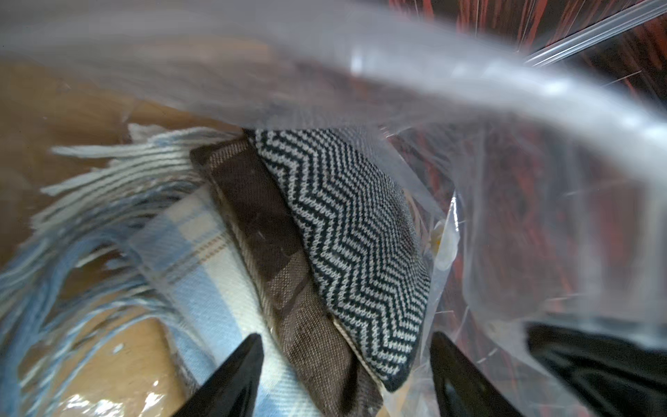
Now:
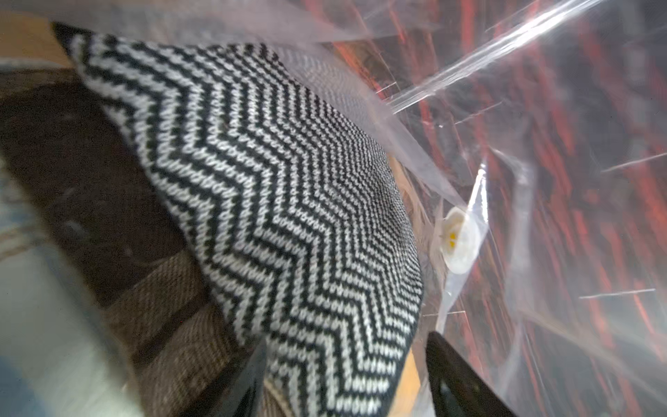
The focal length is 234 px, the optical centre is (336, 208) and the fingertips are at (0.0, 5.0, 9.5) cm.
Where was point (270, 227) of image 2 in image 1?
[349, 236]
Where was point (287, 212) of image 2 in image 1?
[357, 227]
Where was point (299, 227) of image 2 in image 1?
[363, 236]
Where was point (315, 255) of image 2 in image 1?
[371, 254]
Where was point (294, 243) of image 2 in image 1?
[361, 246]
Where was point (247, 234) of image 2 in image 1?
[339, 240]
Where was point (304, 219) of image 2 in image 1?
[365, 231]
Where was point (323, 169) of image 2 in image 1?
[372, 197]
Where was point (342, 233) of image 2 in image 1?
[384, 241]
